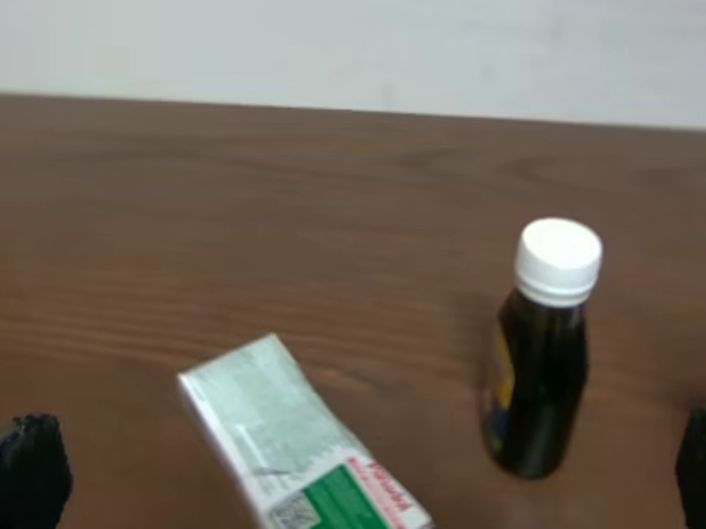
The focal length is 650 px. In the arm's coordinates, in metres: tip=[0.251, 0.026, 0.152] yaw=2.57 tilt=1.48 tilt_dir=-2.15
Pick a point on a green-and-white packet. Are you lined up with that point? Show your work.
Green-and-white packet: pixel (341, 518)
Going straight down, the gripper lands: below the picture
Gap right in the picture ≈ 0.000 m
Gap up in the picture ≈ 0.076 m
Picture right, in the arm's axes = (cos(yaw), sin(yaw)) = (cos(2.57), sin(2.57)) = (-0.841, 0.541)
Picture up, in the arm's axes = (-sin(yaw), cos(yaw)) = (-0.541, -0.841)
Move = gap right × picture right + gap up × picture up = 0.000 × (-0.841, 0.541) + 0.076 × (-0.541, -0.841) = (-0.041, -0.064) m
Goal = tip + move = (0.251, 0.026) + (-0.041, -0.064) = (0.210, -0.038) m
Length of the move = √((-0.041)² + (-0.064)²) = 0.076 m
Lined up (within 0.02 m)? 0.076 ≥ 0.02, so no
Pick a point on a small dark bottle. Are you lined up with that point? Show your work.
Small dark bottle: pixel (535, 380)
Going straight down, the gripper lands: below the picture
Gap right in the picture ≈ 0.073 m
Gap up in the picture ≈ 0.115 m
Picture right, in the arm's axes = (cos(yaw), sin(yaw)) = (cos(2.57), sin(2.57)) = (-0.841, 0.541)
Picture up, in the arm's axes = (-sin(yaw), cos(yaw)) = (-0.541, -0.841)
Move = gap right × picture right + gap up × picture up = 0.073 × (-0.841, 0.541) + 0.115 × (-0.541, -0.841) = (-0.124, -0.057) m
Goal = tip + move = (0.251, 0.026) + (-0.124, -0.057) = (0.127, -0.031) m
Length of the move = √((-0.124)² + (-0.057)²) = 0.136 m
Lined up (within 0.02 m)? 0.136 ≥ 0.02, so no
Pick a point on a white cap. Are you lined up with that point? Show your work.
White cap: pixel (561, 251)
Going straight down, the gripper lands: below the picture
Gap right in the picture ≈ 0.076 m
Gap up in the picture ≈ 0.126 m
Picture right, in the arm's axes = (cos(yaw), sin(yaw)) = (cos(2.57), sin(2.57)) = (-0.841, 0.541)
Picture up, in the arm's axes = (-sin(yaw), cos(yaw)) = (-0.541, -0.841)
Move = gap right × picture right + gap up × picture up = 0.076 × (-0.841, 0.541) + 0.126 × (-0.541, -0.841) = (-0.132, -0.065) m
Goal = tip + move = (0.251, 0.026) + (-0.132, -0.065) = (0.119, -0.039) m
Length of the move = √((-0.132)² + (-0.065)²) = 0.147 m
Lined up (within 0.02 m)? 0.147 ≥ 0.02, so no
